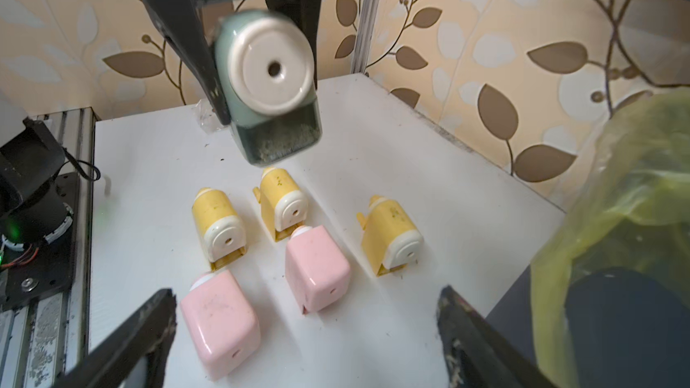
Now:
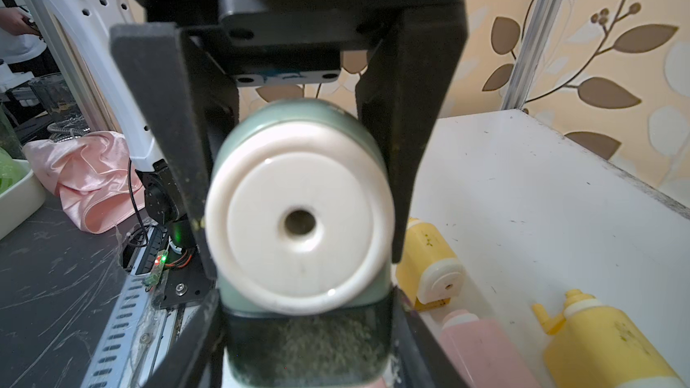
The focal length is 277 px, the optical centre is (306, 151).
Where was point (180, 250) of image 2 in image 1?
[21, 246]
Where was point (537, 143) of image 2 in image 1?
[372, 99]
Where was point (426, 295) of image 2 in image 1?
[281, 224]
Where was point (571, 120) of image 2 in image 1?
[394, 79]
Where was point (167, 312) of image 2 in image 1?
[14, 311]
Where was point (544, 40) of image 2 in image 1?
[373, 15]
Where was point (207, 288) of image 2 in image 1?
[64, 275]
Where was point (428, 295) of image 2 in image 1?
[282, 223]
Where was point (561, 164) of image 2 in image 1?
[385, 113]
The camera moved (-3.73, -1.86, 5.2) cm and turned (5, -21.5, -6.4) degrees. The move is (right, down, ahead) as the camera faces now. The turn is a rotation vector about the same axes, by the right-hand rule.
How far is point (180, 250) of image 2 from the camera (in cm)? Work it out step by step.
Same point in image 1: (21, 246)
Lens distortion: small
Corrected for the turn = (21, 246) rotated by (-5, 21.5, 6.4) degrees = (170, 226)
Disparity in y = 226 − 250 = -24 px
Pixels from centre = 226 − 151 = 75 px
Depth = (focal length × move down − pixels from centre × move ahead) / disparity = (277 × (-1.86) − 75 × 5.2) / (-24) = (-515.22 − 390) / (-24) = -905.22 / (-24) = 37.7 cm
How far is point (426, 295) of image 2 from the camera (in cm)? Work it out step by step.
Same point in image 1: (281, 224)
Lens distortion: small, but non-square pixels can throw off triangulation
Depth ≈ 28.7 cm
